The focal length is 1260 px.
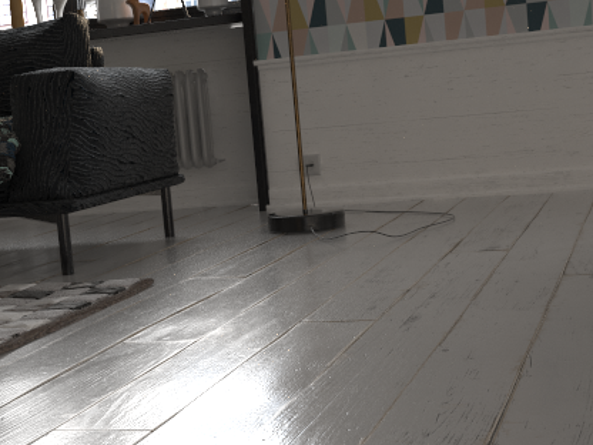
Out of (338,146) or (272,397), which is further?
(338,146)

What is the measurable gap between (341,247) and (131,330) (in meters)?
1.23

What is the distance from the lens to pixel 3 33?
420cm

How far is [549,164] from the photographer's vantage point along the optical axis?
479cm

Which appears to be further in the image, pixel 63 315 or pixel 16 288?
pixel 16 288

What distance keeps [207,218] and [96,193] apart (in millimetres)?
1225

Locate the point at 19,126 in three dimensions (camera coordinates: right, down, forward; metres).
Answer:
(-0.79, -0.28, 3.55)

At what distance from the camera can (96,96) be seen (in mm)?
3581

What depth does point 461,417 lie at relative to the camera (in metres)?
1.72

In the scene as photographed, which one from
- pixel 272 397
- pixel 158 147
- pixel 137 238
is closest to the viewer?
pixel 272 397

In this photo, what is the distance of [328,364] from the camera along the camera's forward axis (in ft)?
6.98

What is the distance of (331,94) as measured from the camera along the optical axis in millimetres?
4973

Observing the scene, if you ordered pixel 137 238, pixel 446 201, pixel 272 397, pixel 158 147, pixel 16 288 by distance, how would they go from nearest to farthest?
1. pixel 272 397
2. pixel 16 288
3. pixel 158 147
4. pixel 137 238
5. pixel 446 201

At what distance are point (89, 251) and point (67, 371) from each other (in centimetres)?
190

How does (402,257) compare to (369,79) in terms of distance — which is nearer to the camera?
(402,257)

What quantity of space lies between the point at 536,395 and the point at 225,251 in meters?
2.05

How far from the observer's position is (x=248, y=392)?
1968 millimetres

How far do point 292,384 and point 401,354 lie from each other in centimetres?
24

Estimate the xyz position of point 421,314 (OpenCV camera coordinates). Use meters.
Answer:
(0.24, 0.18, 2.51)

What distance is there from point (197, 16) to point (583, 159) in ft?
5.52

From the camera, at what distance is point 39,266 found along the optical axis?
3.82 metres

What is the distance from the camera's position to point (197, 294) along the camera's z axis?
118 inches

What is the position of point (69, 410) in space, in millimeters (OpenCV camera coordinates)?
(-352, 291, 1934)
